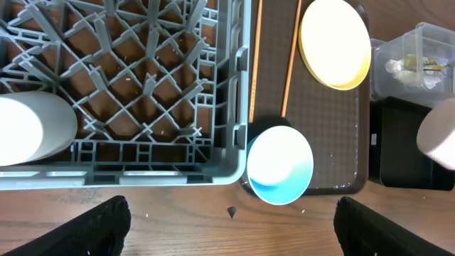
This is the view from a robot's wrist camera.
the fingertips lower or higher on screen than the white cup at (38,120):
Lower.
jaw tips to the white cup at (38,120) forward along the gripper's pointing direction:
11 cm.
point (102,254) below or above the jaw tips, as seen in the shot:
Below.
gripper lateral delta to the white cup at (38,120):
16 cm to the left.
